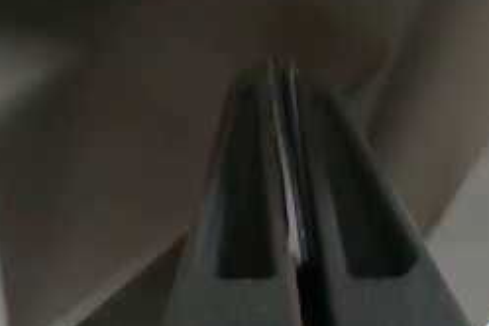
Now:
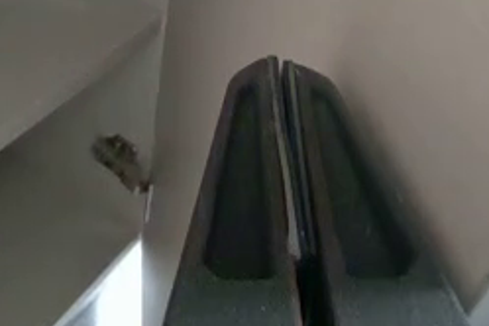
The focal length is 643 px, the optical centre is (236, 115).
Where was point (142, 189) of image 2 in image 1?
hidden
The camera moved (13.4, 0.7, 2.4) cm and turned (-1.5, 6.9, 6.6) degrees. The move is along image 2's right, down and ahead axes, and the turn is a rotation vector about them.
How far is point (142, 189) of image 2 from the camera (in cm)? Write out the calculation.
Same point in image 1: hidden, so can't triangulate
Depth ≈ 61.5 cm
